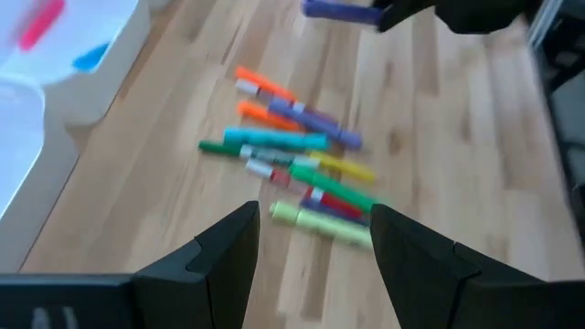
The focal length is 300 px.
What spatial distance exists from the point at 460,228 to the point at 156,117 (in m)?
0.378

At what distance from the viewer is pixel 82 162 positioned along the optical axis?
11.90 inches

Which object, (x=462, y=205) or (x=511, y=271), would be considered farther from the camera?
(x=462, y=205)

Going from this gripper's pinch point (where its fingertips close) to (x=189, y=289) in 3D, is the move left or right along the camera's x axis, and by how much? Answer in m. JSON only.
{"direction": "left", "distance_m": 0.027}

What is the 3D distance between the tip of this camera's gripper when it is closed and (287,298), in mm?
204

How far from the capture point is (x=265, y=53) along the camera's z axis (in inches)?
16.21

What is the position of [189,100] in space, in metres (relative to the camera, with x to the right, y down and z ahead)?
(-0.126, -0.080, 0.357)

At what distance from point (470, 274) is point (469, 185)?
1.213 ft

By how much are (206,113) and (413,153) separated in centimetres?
26.6

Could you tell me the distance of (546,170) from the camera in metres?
0.413

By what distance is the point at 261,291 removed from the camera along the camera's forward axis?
28.2cm

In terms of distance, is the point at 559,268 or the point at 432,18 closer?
the point at 559,268

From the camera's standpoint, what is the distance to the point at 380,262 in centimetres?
9.8

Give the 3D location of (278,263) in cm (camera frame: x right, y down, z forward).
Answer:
(-1.6, 9.6, 29.5)

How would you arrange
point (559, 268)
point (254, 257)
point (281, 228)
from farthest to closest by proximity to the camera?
point (559, 268) > point (281, 228) > point (254, 257)

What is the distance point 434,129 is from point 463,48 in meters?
0.195

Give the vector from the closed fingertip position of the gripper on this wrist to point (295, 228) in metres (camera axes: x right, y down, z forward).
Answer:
(-0.009, 0.045, 0.204)

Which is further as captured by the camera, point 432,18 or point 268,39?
point 432,18

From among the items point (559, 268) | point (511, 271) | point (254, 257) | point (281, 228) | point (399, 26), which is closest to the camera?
point (511, 271)

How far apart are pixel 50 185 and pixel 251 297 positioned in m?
0.210

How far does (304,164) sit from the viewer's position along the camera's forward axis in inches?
13.40

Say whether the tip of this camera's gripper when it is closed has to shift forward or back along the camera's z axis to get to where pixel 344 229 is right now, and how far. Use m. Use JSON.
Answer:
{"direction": "forward", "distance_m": 0.198}

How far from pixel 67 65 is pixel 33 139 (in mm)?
102

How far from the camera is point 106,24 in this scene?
378 mm

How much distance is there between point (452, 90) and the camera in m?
0.447

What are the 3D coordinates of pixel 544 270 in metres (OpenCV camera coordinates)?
(0.294, 0.122, 0.344)

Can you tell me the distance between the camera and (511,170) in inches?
15.81
